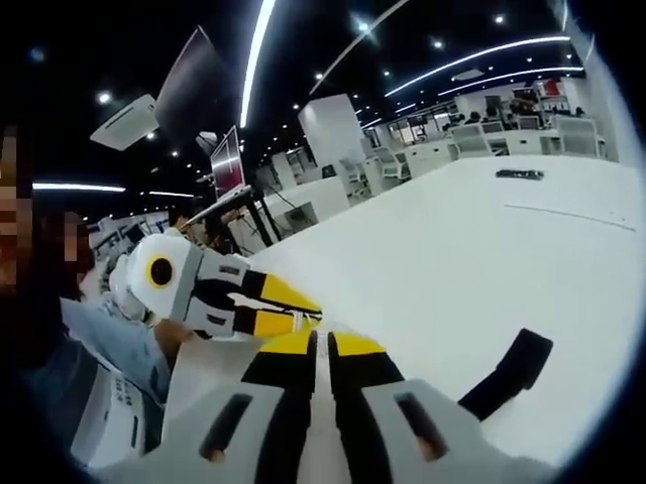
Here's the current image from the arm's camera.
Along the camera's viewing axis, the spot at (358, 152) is 4.6 m out.
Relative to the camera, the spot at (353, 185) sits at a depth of 4.7 m.
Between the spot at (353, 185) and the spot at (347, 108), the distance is 1.9 m.
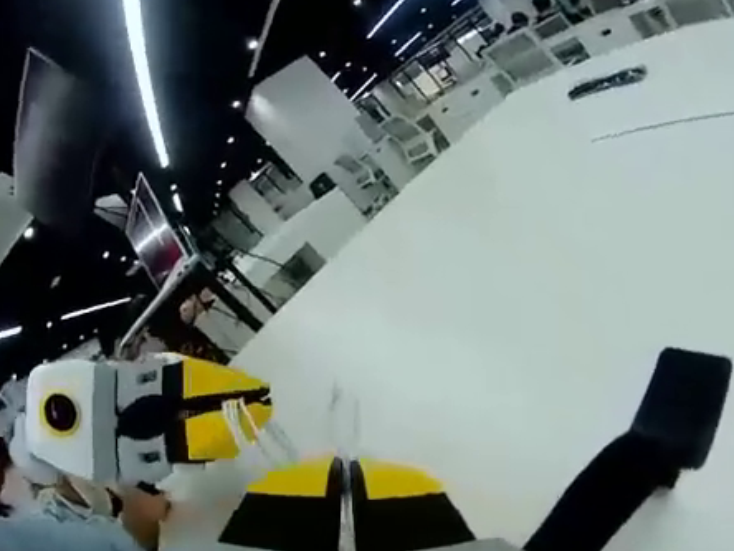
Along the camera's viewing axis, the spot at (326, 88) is 4.6 m out.
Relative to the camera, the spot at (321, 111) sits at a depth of 4.6 m.
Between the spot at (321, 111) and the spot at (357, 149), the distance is 0.8 m.
